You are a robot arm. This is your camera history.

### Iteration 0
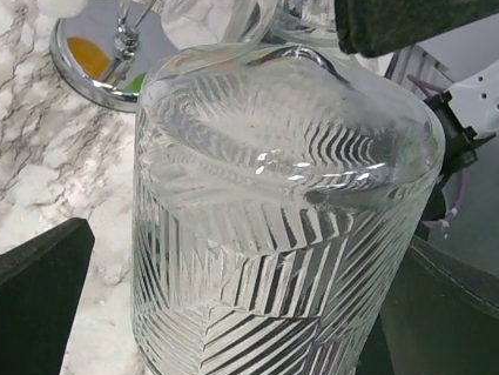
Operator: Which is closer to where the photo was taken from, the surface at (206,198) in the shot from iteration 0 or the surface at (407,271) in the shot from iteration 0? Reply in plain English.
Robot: The surface at (206,198) in the shot from iteration 0 sits closer.

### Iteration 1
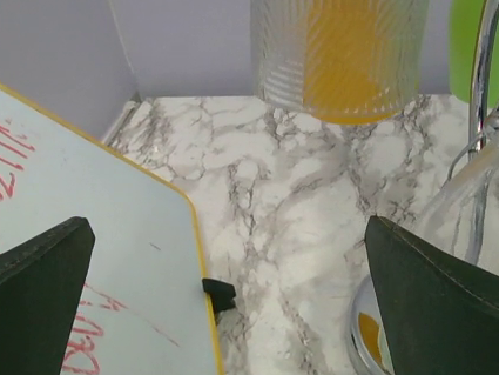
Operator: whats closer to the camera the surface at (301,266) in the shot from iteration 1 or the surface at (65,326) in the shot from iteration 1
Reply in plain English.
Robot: the surface at (65,326) in the shot from iteration 1
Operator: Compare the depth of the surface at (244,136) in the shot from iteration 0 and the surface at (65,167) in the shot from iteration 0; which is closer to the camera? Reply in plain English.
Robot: The surface at (244,136) in the shot from iteration 0 is the nearer one.
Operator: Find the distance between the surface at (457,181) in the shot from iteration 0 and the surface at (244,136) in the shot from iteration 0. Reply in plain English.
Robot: Around 686 millimetres, point to point.
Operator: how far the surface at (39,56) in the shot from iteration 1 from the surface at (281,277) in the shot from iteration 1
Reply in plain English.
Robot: About 388 millimetres apart.
